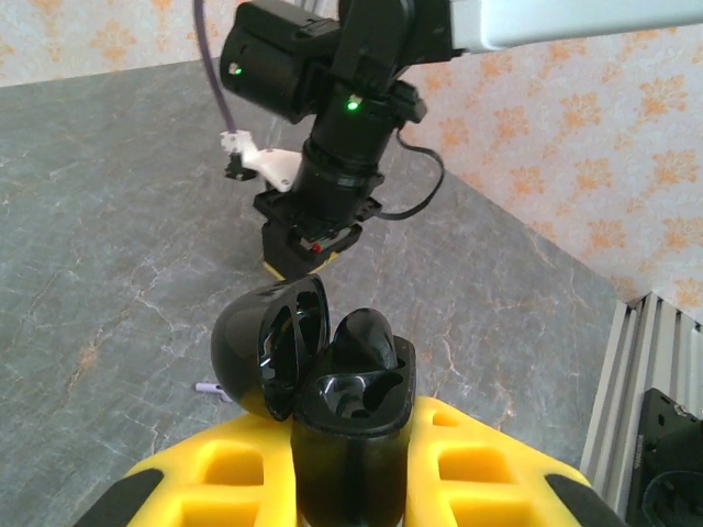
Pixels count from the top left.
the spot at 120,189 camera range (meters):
0.429
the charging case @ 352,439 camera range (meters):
0.065
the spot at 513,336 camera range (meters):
0.477
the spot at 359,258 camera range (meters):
0.479
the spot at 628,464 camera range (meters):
0.411
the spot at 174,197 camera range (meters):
0.446
